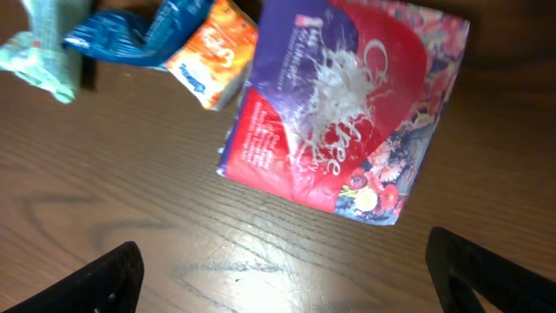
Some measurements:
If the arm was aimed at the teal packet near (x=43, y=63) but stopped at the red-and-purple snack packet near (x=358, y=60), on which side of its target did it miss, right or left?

Right.

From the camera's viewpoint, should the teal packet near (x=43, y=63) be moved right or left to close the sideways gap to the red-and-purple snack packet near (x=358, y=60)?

Right.

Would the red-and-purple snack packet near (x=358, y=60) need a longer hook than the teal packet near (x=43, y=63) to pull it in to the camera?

No.

